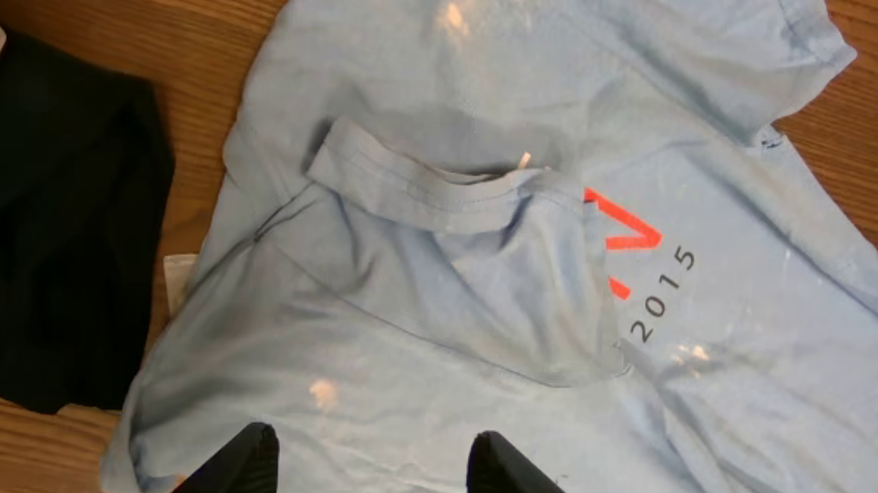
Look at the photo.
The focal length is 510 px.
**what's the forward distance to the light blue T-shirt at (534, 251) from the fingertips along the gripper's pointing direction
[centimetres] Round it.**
19 centimetres.

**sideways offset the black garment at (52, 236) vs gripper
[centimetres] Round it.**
14 centimetres to the left.

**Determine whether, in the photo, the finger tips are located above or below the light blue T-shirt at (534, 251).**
Below.

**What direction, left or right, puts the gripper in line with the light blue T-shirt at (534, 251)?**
Right.

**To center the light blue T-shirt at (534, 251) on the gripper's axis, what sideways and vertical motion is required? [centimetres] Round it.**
9 centimetres to the right, 4 centimetres down.

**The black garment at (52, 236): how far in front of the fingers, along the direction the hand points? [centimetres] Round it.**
13 centimetres.

